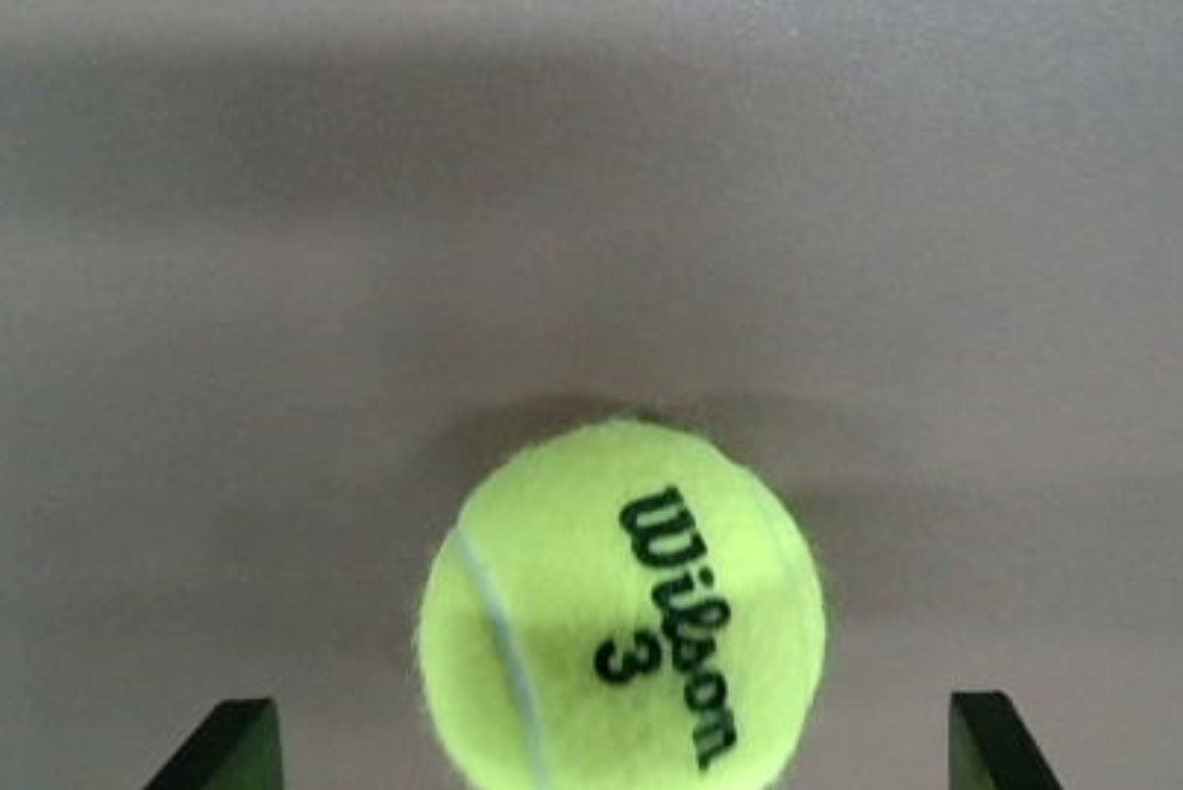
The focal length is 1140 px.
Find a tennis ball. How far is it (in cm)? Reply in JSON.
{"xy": [620, 624], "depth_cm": 16.8}
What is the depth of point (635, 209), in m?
0.20
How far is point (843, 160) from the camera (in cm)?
20.3
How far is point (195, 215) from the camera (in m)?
0.20
